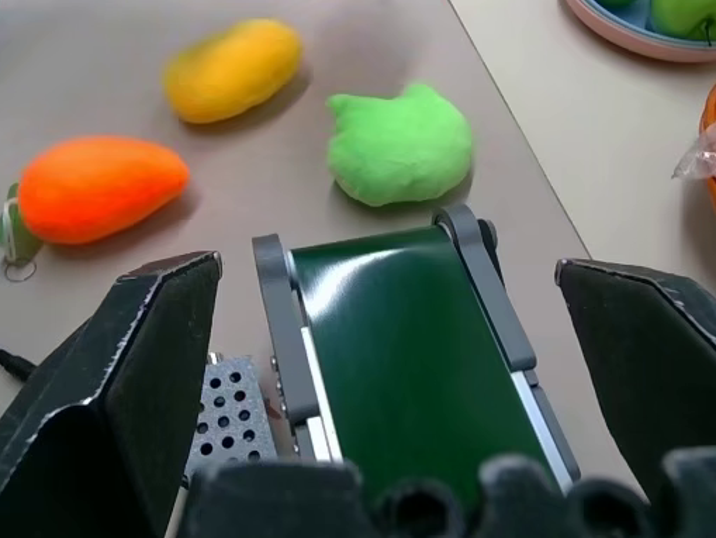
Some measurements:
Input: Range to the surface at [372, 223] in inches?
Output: Looks like 14 inches.
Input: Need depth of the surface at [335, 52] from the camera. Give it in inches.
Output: The depth is 17 inches.
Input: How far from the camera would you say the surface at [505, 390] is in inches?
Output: About 9 inches from the camera.
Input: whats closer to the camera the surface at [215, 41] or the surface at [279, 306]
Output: the surface at [279, 306]
